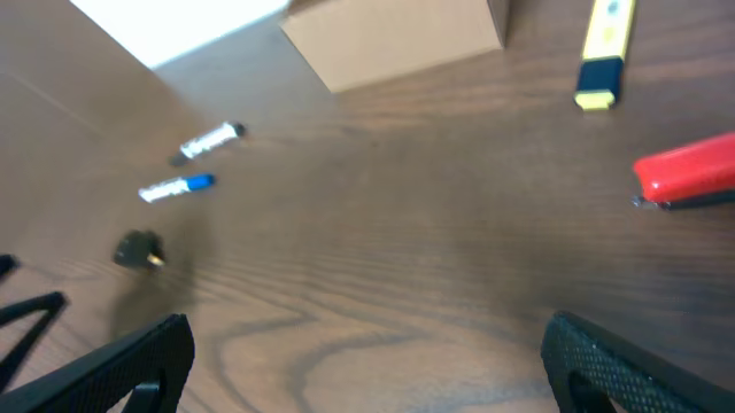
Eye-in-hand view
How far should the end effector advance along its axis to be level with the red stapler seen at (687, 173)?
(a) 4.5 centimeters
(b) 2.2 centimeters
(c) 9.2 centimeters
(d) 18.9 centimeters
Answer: (c)
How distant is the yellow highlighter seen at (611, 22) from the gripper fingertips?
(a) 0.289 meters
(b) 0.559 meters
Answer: (a)
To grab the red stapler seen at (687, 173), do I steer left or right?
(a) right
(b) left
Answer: (a)
